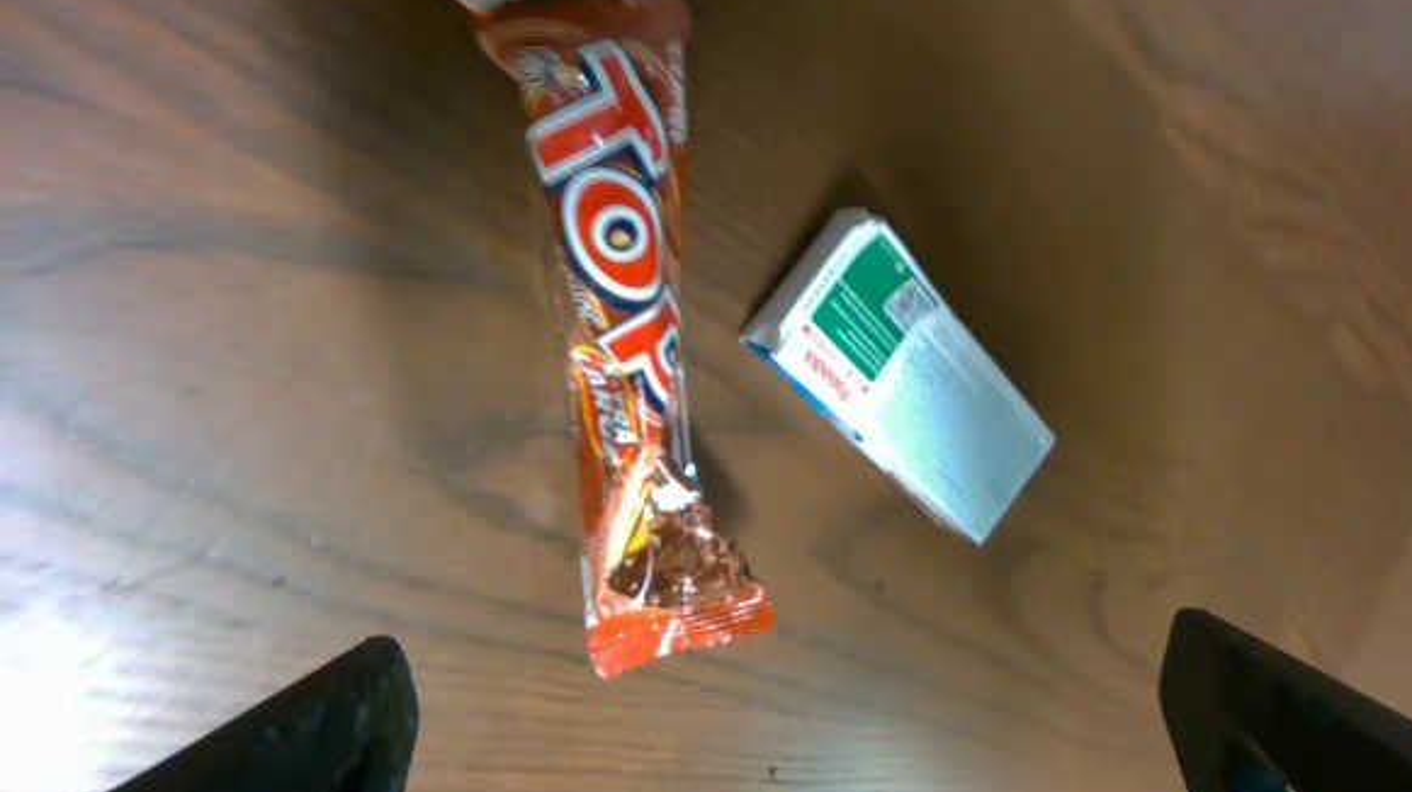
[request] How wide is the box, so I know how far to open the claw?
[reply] approx. 0.051 m
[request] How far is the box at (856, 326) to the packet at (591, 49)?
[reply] approx. 0.105 m
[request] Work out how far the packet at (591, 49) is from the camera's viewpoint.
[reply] approx. 0.178 m
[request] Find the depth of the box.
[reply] approx. 0.237 m
